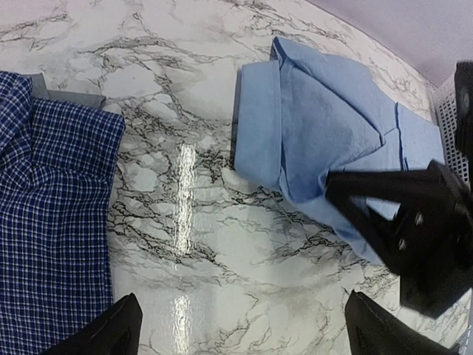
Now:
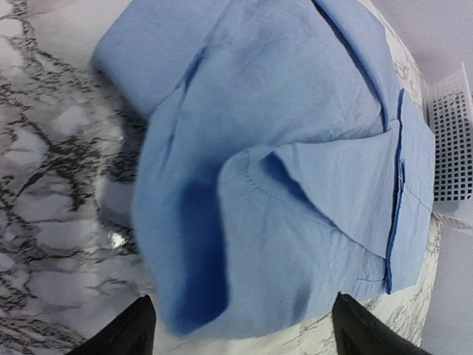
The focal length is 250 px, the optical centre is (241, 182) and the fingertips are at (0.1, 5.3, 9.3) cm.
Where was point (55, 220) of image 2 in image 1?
[203, 187]
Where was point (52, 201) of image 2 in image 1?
[202, 179]
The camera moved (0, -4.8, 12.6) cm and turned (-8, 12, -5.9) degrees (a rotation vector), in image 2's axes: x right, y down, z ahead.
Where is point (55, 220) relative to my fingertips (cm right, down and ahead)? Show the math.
In image 1: (203, 187)
Lens distortion: too large to triangulate
Depth: about 8.4 cm
Right of the camera: about -7.9 cm
Down from the camera: about 1.6 cm
Offset = (right, down, depth) - fingertips = (-7.9, 1.6, 8.4) - (0.1, 5.3, 9.3) = (-8.0, -3.7, -0.9) cm
Between the fingers? no
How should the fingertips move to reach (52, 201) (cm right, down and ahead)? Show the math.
In image 1: (202, 179)
Lens distortion: too large to triangulate
Depth: about 8.4 cm
Right of the camera: about -7.9 cm
Down from the camera: about 0.8 cm
Offset = (right, down, depth) - fingertips = (-7.9, 0.8, 8.4) - (0.1, 5.3, 9.3) = (-8.0, -4.5, -0.9) cm
Between the fingers? no
